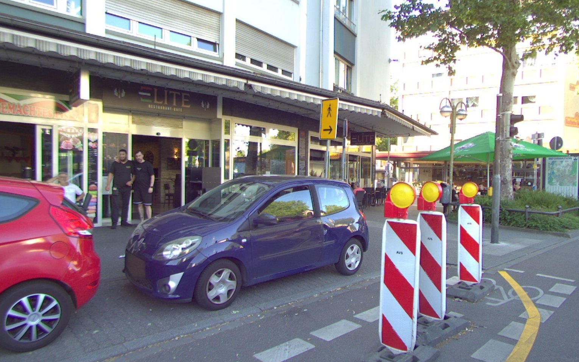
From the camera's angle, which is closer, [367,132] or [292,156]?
[292,156]

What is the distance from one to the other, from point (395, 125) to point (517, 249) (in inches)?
416

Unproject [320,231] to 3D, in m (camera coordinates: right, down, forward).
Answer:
(0.44, 0.68, 5.25)

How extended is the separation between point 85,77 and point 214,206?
176 inches

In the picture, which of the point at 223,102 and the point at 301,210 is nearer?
the point at 301,210

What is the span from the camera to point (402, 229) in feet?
33.2

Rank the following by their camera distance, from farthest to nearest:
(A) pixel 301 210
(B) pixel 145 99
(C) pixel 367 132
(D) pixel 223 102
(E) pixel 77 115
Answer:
(C) pixel 367 132 > (D) pixel 223 102 > (B) pixel 145 99 > (E) pixel 77 115 > (A) pixel 301 210

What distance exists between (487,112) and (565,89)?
5.46m

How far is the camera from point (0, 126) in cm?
1124

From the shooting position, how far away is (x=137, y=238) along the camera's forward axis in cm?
450

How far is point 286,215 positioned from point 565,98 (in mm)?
31497

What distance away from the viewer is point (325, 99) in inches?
341

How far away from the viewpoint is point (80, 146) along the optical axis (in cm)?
859

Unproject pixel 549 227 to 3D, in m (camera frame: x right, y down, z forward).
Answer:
(7.08, 1.22, 10.10)

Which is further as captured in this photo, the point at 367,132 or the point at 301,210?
the point at 367,132

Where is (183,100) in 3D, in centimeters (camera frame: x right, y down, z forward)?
(-283, -207, 1013)

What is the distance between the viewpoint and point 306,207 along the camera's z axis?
5761mm

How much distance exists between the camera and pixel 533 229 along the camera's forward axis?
10.3 meters

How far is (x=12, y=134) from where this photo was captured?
1249 cm

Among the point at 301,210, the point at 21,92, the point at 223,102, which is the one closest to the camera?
the point at 301,210

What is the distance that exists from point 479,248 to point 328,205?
13.3ft

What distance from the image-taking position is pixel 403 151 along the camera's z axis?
32407 mm

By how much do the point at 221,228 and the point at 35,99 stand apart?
6275 mm
